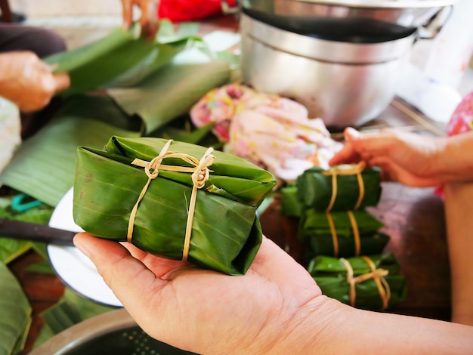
How far back from the lens is the white plate located at (x=76, y=260)? (Unit: inches) Answer: Maybe 20.3 inches.
